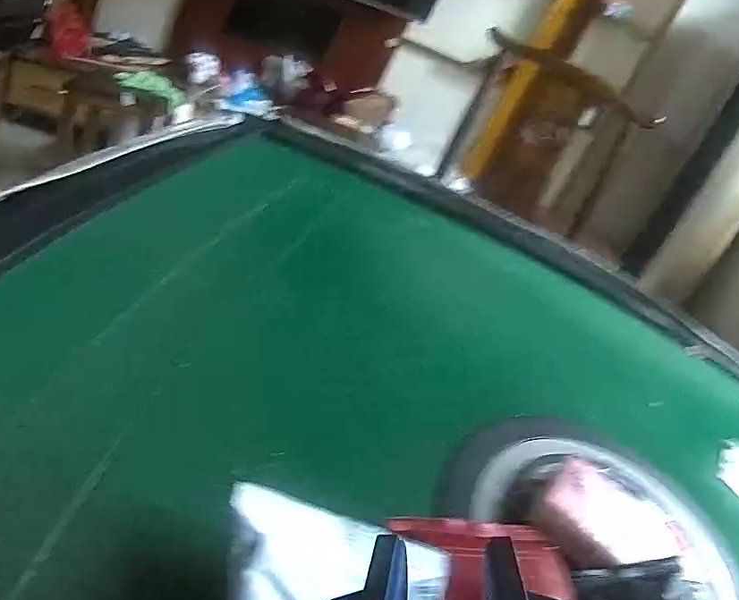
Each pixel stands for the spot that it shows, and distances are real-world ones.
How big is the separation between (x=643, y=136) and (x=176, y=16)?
7.283 feet

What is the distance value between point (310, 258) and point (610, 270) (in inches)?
16.25

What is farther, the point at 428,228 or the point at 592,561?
the point at 428,228

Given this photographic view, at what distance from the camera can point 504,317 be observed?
0.436m

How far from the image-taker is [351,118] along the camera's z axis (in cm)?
224.9

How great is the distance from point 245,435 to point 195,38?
8.674ft

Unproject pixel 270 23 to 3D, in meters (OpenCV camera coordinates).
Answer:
(-0.476, -1.275, 2.280)

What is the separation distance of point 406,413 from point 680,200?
1.970 meters

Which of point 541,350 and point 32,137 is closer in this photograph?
point 541,350

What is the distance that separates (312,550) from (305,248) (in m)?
0.276

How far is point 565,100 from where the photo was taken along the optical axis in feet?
4.001

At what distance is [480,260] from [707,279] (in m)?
1.887

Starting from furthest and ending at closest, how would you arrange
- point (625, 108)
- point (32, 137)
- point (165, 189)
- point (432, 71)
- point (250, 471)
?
point (432, 71) → point (32, 137) → point (625, 108) → point (165, 189) → point (250, 471)

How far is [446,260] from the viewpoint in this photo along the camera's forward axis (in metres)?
0.484

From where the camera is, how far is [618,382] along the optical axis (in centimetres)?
42.4

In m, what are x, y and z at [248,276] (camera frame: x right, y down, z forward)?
(-0.076, -0.016, 0.344)

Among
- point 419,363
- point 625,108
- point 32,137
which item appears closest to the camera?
point 419,363

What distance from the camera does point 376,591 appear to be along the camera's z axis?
0.089m

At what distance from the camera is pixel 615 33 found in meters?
1.920

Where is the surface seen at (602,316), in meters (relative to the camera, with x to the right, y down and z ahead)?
(0.241, 0.011, 0.540)

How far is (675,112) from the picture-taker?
197.4cm

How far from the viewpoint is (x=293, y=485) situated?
0.729 feet
